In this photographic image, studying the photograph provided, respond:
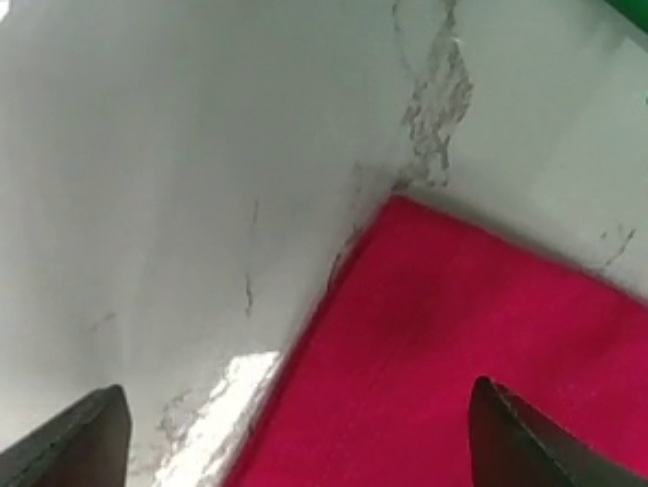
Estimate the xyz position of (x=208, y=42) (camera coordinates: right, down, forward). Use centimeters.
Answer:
(-1.9, -3.2, 13.9)

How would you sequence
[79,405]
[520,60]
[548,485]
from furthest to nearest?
1. [520,60]
2. [79,405]
3. [548,485]

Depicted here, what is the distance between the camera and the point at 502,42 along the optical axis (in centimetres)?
14.9

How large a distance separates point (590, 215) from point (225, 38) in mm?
76

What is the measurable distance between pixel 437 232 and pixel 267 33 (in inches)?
1.81

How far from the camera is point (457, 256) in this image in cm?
15.8

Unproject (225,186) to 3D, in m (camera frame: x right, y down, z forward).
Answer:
(-0.017, -0.010, 0.147)

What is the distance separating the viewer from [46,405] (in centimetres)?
15.3

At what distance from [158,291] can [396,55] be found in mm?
58

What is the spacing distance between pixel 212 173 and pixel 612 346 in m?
0.088

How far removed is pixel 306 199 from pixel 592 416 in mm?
78

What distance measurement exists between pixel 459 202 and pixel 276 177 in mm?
34

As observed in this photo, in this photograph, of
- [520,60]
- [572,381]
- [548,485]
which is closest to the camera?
[548,485]

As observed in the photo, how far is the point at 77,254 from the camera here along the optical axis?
0.477 feet

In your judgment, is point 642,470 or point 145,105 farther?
point 642,470

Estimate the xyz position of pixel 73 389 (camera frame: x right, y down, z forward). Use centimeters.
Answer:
(-4.6, 2.7, 15.3)

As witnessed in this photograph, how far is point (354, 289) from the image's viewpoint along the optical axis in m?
0.156

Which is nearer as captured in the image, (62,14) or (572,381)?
(62,14)

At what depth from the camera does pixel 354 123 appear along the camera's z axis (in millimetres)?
148

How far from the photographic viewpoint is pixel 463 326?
0.536 feet

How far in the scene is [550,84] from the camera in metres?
0.153

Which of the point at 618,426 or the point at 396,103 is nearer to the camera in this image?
the point at 396,103

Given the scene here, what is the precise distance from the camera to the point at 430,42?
0.479 ft
